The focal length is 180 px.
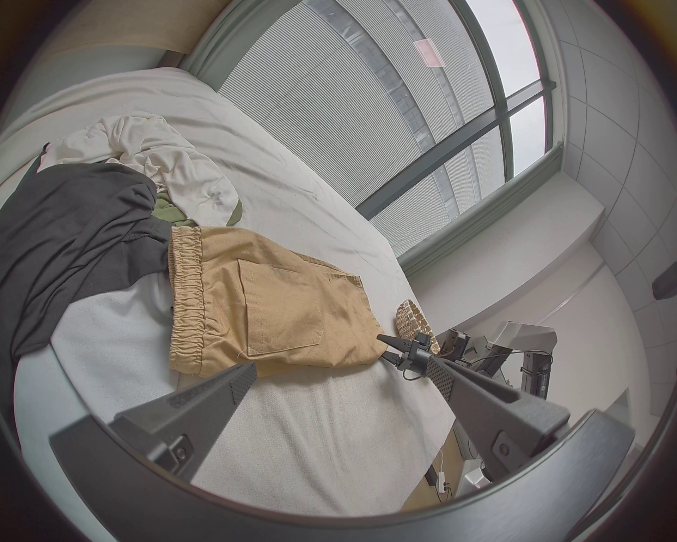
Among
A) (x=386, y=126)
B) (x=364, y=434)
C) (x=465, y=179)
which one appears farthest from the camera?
(x=465, y=179)

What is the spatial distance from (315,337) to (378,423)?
0.24 meters

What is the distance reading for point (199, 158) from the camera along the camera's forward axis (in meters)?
0.24

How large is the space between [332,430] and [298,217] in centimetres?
49.9

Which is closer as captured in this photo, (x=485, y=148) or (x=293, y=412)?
(x=293, y=412)

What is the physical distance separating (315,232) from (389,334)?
38.7cm

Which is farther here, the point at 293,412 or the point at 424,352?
the point at 424,352

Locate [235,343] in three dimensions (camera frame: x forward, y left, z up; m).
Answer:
(0.164, 0.106, -0.073)

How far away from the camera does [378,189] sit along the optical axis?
4.674 ft

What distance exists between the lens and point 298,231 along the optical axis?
468 millimetres

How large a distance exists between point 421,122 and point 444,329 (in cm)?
196.0

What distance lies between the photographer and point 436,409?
1.673 ft

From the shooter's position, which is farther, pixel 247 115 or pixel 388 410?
pixel 247 115

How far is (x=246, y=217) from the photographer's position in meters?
0.34

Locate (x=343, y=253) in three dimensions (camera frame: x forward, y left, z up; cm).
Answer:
(62.3, -1.7, 6.2)

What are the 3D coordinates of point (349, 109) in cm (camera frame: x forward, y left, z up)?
(90.2, -6.7, 100.3)

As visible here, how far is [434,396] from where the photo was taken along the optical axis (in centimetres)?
55.2

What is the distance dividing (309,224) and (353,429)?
513mm

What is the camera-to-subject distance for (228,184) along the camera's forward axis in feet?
1.01

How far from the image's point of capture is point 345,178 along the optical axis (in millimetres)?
1280

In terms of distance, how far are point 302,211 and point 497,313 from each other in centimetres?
266.0

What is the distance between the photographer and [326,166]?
46.00 inches

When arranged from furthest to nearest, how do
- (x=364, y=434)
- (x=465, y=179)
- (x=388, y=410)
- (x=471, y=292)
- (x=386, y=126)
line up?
(x=471, y=292) → (x=465, y=179) → (x=386, y=126) → (x=388, y=410) → (x=364, y=434)
